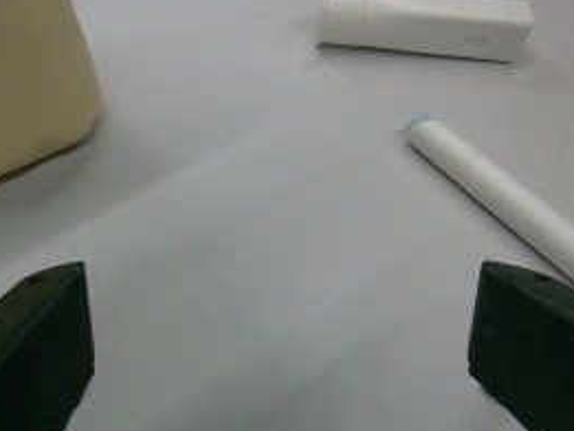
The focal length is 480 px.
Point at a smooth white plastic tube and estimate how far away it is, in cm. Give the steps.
Position in the image: (559, 240)
Edges: (548, 259), (573, 228)
Apparent size = sqrt((573 - 548)^2 + (259 - 228)^2) = 40 px
Actual size ≈ 1.2 cm
Depth = focal length * actual size / apparent size = 480 * 1.2 / 40 = 14.4 cm
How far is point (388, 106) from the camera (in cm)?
20.0
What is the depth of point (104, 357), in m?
0.141
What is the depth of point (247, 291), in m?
0.152
